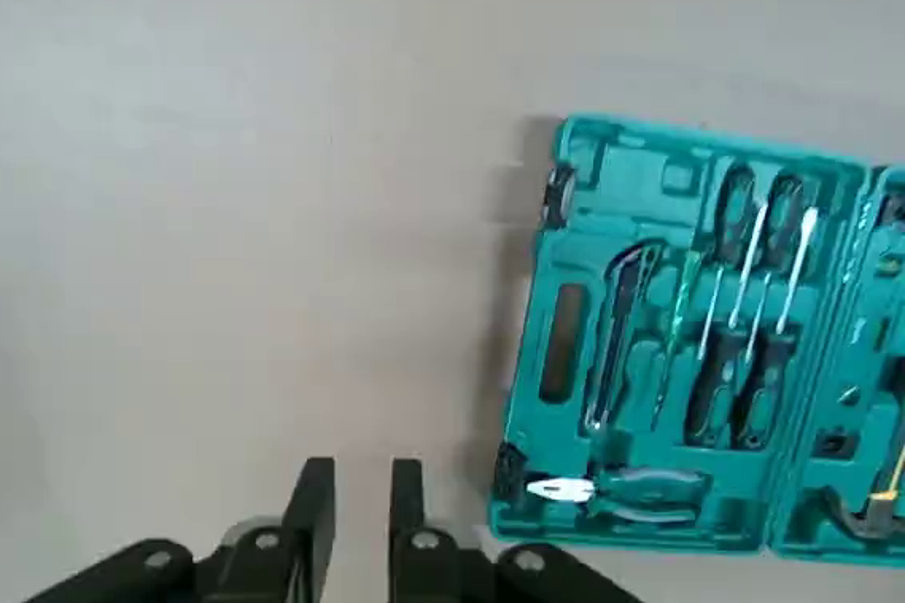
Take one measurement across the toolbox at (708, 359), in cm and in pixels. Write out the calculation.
Physical span ≈ 35.8 cm
Edge pixels: (696, 549), (724, 137)
Span in the image = √((724 - 696)² + (549 - 137)²) = 413 px
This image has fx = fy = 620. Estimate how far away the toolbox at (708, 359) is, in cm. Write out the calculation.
Distance = focal length × physical span / span in the image = 620 × 35.8 / 413 = 53.7 cm
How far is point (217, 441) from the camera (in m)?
0.515
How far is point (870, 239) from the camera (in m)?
0.498
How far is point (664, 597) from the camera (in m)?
0.592
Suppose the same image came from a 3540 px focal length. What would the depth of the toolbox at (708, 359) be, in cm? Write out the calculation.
Distance = focal length × physical span / span in the image = 3540 × 35.8 / 413 = 306.9 cm
